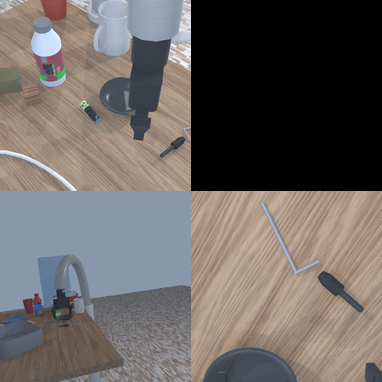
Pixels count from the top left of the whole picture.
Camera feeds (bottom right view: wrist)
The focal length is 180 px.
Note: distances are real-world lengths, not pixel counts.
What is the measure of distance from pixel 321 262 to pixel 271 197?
72 millimetres

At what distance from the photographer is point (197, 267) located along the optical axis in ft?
0.56

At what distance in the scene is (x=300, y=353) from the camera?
7.32 inches

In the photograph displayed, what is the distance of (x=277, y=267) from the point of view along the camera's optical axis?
0.554 ft

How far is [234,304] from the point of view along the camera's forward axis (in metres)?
0.18

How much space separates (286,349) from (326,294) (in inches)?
2.79

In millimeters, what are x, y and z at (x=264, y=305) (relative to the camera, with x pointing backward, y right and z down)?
(-177, -21, 19)

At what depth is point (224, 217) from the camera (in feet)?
0.53

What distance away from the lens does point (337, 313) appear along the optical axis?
17.6 centimetres

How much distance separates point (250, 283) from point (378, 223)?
0.434 feet

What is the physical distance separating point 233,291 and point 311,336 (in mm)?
90

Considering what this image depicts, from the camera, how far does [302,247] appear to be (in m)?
0.17

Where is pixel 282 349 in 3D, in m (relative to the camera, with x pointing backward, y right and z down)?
(-0.186, -0.005, 0.066)

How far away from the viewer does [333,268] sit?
6.59 inches
